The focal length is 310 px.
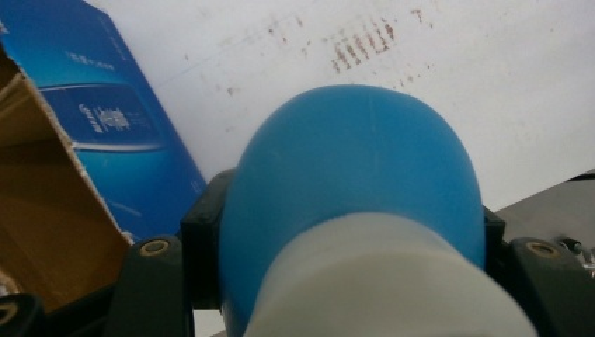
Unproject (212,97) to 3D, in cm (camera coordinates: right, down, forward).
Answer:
(-9.5, -8.0, 33.9)

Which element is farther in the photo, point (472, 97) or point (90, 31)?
point (472, 97)

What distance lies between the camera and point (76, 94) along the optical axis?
209mm

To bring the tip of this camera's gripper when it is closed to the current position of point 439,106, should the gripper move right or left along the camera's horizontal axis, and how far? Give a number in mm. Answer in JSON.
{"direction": "right", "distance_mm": 157}

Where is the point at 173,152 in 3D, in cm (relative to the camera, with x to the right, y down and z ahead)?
(-12.7, -1.7, 31.1)

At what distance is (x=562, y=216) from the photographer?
109.0 centimetres

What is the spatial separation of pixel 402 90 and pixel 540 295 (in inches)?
12.39

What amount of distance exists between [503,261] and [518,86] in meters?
0.365

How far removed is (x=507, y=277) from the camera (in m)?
0.079

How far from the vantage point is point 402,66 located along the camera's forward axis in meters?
0.344

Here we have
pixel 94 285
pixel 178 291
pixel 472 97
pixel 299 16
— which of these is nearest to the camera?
pixel 178 291

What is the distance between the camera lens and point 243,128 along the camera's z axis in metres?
0.346

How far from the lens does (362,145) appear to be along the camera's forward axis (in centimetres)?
8.4

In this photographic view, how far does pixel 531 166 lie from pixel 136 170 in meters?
0.430

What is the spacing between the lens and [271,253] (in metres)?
0.079

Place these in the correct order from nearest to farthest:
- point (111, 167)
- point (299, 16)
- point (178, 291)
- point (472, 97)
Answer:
point (178, 291), point (111, 167), point (299, 16), point (472, 97)

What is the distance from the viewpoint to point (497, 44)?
1.150 feet

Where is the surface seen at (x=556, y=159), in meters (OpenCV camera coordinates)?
(0.318, -0.012, 0.372)

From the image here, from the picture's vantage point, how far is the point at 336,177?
0.263 ft

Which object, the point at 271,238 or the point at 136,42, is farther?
the point at 136,42

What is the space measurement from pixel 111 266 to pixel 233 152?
167mm

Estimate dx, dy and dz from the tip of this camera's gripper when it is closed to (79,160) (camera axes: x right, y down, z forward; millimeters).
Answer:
(-142, -13, 70)

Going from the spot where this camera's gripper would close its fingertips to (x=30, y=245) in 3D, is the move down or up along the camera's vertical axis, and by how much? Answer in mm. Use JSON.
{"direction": "down", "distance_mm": 50}

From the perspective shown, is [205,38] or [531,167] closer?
[205,38]

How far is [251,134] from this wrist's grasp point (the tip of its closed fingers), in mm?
247

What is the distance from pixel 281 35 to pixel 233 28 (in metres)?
0.052

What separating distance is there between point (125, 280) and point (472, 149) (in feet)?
1.280
